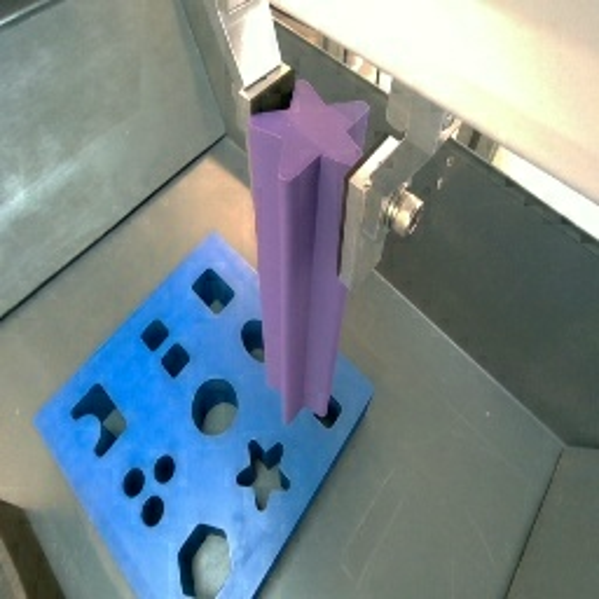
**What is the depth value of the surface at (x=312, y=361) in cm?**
18.6 cm.

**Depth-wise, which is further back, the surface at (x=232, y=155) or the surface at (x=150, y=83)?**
The surface at (x=232, y=155).

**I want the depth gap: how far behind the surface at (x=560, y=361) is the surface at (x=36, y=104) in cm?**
7.4 cm.

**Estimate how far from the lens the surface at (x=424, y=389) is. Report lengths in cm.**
40.5 cm.

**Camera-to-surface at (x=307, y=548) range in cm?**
33.9 cm.

